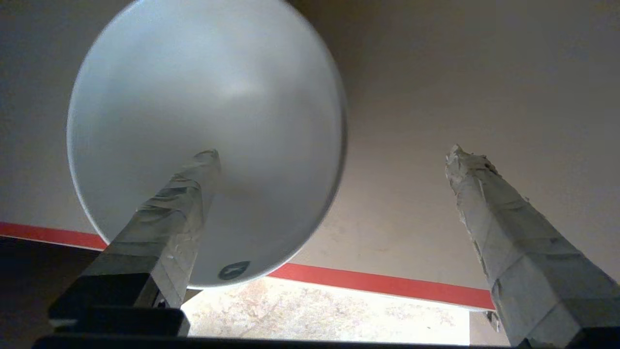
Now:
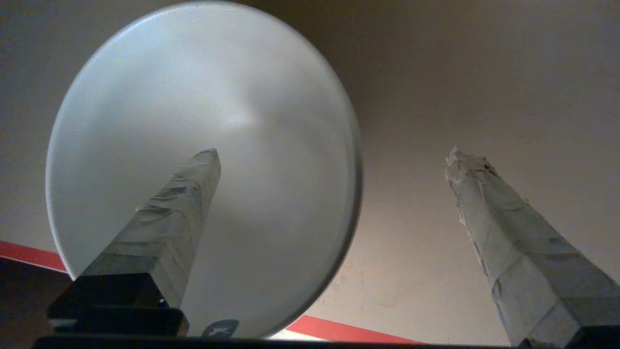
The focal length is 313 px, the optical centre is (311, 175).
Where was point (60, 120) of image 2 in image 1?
[77, 97]
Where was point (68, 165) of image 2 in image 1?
[88, 137]
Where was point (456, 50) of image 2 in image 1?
[433, 13]
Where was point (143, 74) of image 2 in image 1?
[147, 52]
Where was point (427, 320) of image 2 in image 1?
[418, 260]
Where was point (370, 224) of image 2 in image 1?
[363, 179]
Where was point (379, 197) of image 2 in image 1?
[370, 154]
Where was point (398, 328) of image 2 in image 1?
[393, 269]
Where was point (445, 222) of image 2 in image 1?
[430, 172]
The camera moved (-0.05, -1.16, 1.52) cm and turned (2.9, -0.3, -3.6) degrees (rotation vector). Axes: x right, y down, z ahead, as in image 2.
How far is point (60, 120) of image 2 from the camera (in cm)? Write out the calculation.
Match in image 1: (77, 97)
Lens distortion: small
With the camera's turn undone = (77, 97) rotated by (-2.9, 0.3, 3.6) degrees = (87, 100)
Disparity in x = 87 - 60 = 27 px
Pixels from centre = 87 - 311 = -224 px
Depth = (focal length × move right - pixels from centre × move ahead) / disparity = (313 × (-0.05) - (-224) × 1.52) / 27 = (-15.65 - (-340.48)) / 27 = 324.83 / 27 = 12.0 cm
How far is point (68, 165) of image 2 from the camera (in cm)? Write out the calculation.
Match in image 1: (88, 137)
Lens distortion: small
With the camera's turn undone = (88, 137) rotated by (-2.9, 0.3, 3.6) degrees = (94, 139)
Disparity in x = 94 - 68 = 26 px
Pixels from centre = 94 - 311 = -217 px
Depth = (focal length × move right - pixels from centre × move ahead) / disparity = (313 × (-0.05) - (-217) × 1.52) / 26 = (-15.65 - (-329.84)) / 26 = 314.19 / 26 = 12.1 cm
